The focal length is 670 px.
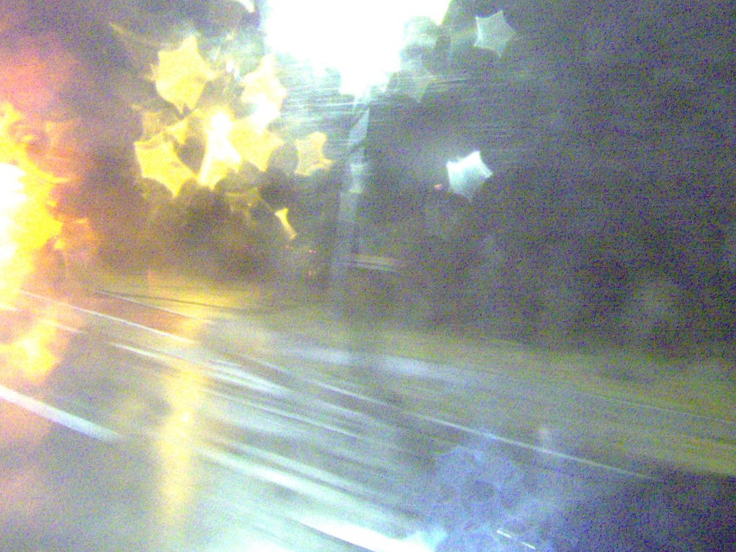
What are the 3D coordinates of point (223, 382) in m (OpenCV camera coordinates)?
(-1.92, 1.40, 9.44)

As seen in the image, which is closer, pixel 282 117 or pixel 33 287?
pixel 282 117

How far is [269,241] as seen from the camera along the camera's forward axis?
50.5 m

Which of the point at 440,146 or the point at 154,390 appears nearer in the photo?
the point at 154,390

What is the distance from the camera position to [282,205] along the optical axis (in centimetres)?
5504

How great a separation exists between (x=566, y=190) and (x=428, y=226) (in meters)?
4.79

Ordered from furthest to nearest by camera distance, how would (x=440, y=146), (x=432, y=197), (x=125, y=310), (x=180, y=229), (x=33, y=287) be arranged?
1. (x=180, y=229)
2. (x=432, y=197)
3. (x=33, y=287)
4. (x=125, y=310)
5. (x=440, y=146)

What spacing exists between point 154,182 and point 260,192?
770 cm

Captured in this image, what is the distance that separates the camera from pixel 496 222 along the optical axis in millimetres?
25144

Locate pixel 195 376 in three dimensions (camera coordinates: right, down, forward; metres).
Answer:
(-2.35, 1.36, 9.75)

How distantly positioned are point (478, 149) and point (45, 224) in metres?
40.7

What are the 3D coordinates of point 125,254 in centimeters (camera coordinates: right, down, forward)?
(-1432, -114, 4319)

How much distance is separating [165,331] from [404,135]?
7656 mm

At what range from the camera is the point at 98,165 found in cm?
5358

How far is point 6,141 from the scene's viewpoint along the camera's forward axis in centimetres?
5185

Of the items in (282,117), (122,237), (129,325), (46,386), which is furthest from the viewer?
(122,237)

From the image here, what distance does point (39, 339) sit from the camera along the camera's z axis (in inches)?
450

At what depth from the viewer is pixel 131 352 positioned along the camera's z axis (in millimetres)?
11328

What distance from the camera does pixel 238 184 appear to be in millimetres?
54677

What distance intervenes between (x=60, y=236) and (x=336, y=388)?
1528 inches

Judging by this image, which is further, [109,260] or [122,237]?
[122,237]

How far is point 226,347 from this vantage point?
13986 millimetres

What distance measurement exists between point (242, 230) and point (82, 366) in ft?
138
